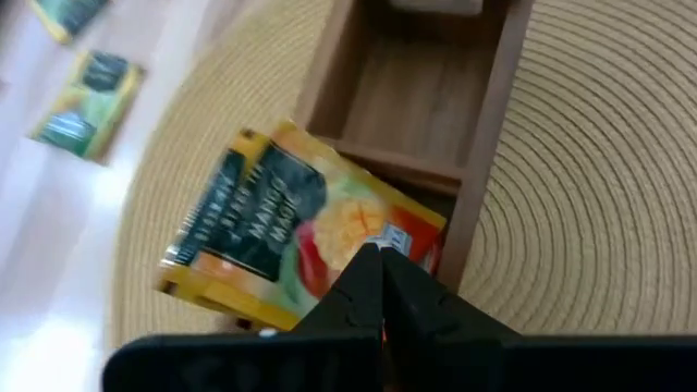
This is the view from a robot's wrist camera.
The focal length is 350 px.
Q: what is distance of the dark label at (279, 197) to the camera
A rough figure will do. Reply in plain English.
A: Maybe 123 mm.
Q: How wide should I open the fingers to get around the dark label at (279, 197)? A rough figure will do. Reply in plain English.
A: 23 mm, roughly.
Q: I need the length of the dark label at (279, 197). A rough figure will do. Reply in plain English.
A: close to 42 mm
